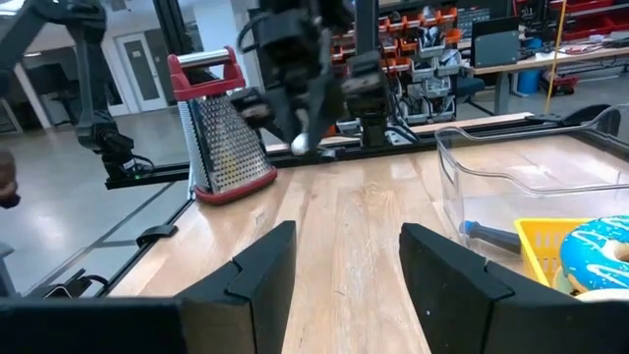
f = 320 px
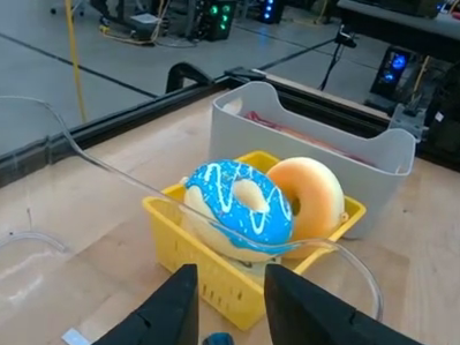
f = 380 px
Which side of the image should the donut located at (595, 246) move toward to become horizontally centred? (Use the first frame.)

left

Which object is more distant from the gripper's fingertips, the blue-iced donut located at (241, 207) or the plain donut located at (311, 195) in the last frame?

plain donut

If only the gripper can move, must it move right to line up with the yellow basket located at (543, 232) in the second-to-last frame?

yes

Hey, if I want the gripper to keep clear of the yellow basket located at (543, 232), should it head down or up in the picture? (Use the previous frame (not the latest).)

up

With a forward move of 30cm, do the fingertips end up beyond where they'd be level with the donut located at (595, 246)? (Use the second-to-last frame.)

yes

